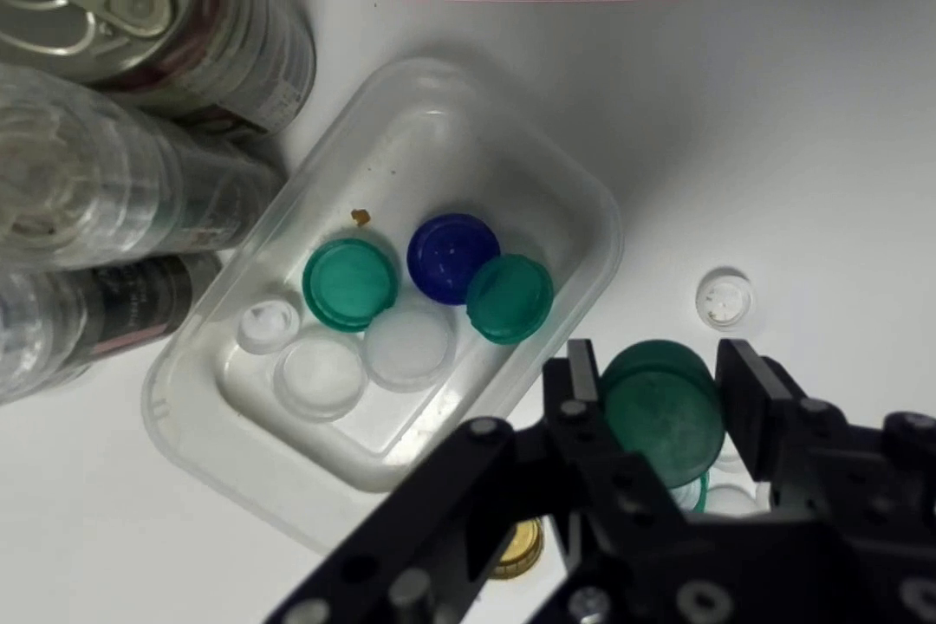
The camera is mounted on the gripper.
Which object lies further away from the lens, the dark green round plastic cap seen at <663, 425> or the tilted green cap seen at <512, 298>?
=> Probably the tilted green cap.
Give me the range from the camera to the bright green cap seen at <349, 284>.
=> The bright green cap seen at <349, 284> sits about 25.8 centimetres away.
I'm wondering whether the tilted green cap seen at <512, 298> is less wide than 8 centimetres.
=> yes
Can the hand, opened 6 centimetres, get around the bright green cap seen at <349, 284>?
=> yes
